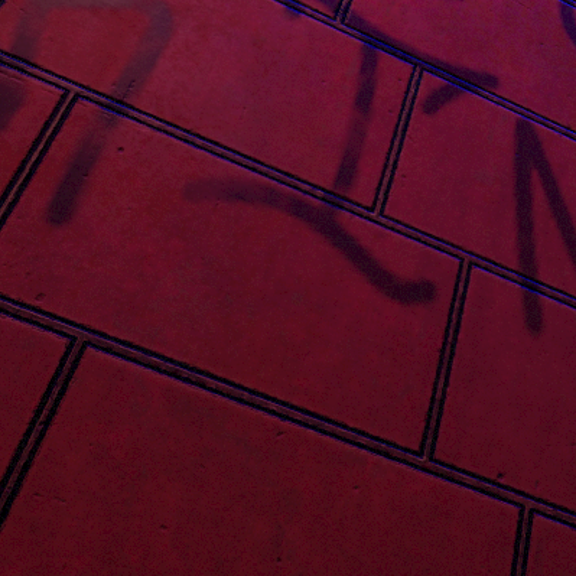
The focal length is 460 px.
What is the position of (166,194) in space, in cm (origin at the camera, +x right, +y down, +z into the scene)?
(-27, -21, 100)

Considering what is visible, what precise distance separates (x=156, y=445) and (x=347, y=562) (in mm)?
431

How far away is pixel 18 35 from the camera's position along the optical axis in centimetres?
101

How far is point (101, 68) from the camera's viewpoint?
1039 mm

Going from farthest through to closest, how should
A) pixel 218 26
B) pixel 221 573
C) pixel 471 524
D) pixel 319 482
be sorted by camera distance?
pixel 218 26 > pixel 471 524 > pixel 319 482 > pixel 221 573

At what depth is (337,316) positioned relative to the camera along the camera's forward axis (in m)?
1.03

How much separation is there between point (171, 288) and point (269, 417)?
33 centimetres

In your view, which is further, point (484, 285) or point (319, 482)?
point (484, 285)

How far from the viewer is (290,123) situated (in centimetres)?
113

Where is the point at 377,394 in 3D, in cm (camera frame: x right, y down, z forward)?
(19, 23, 101)

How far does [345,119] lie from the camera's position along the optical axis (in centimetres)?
118

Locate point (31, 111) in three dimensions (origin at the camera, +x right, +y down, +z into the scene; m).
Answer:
(-0.56, -0.38, 0.97)

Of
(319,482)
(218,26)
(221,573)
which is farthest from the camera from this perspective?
(218,26)

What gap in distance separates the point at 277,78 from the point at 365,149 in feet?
0.93

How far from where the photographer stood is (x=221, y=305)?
0.97 metres

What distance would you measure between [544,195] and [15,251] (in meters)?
1.30

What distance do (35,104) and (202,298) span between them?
0.56 meters

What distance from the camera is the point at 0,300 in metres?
0.85

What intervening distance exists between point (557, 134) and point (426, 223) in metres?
0.54

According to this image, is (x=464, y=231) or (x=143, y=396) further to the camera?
(x=464, y=231)

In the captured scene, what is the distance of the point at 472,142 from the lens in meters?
1.27

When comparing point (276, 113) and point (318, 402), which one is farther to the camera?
point (276, 113)

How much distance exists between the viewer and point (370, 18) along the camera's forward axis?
1293 millimetres
